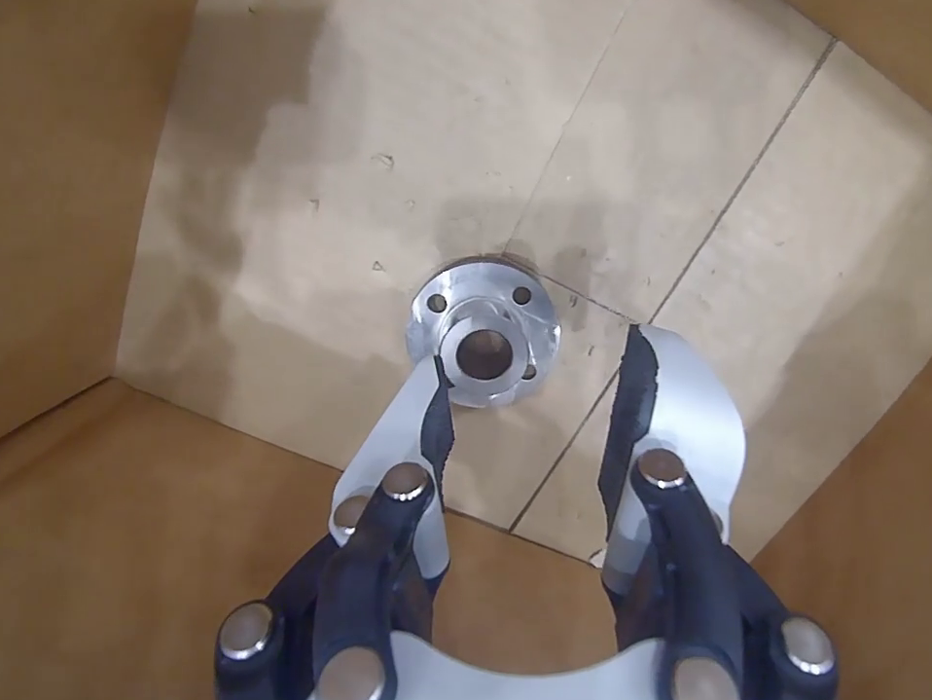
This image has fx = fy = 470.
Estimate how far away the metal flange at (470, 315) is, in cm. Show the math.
Physical span ≈ 5.3 cm
Edges: (433, 278), (539, 384)
Span in the image = sqrt((539 - 433)^2 + (384 - 278)^2) = 150 px
Depth = focal length * physical span / span in the image = 470 * 5.3 / 150 = 16.6 cm
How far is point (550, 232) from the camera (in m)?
0.163
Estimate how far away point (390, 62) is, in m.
0.141
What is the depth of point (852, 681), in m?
0.158
